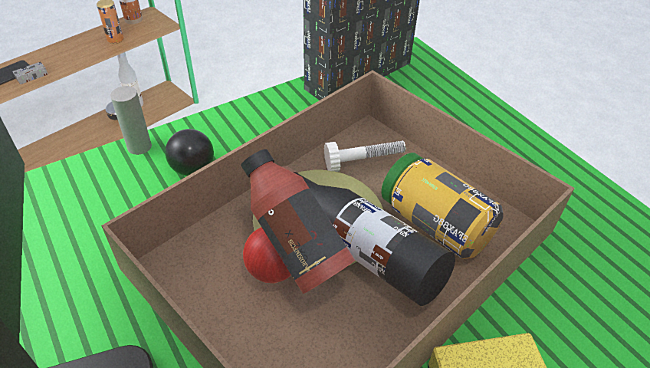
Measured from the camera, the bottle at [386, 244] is 21 inches away.
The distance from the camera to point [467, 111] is 32 inches.
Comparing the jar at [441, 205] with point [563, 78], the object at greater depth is point [563, 78].
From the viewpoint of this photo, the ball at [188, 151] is 26 inches away.
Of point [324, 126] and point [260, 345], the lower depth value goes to point [260, 345].
